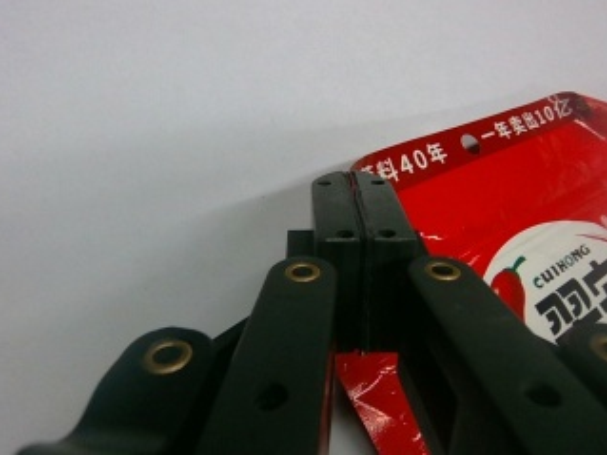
Looking through the camera, the point at (x=59, y=311) is about 0.097 m away.
Looking through the camera, the point at (x=392, y=280) is about 0.084 m away.
Between the point at (x=107, y=132) and the point at (x=592, y=71), the object deeper in the scene is the point at (x=592, y=71).
Comparing the point at (x=10, y=261) with the point at (x=577, y=98), the object at greater depth is the point at (x=577, y=98).
The camera sees the point at (x=246, y=50) at a depth of 0.145 m.
The 3D distance between the point at (x=59, y=311) and the point at (x=107, y=132) comes to 0.051 m.
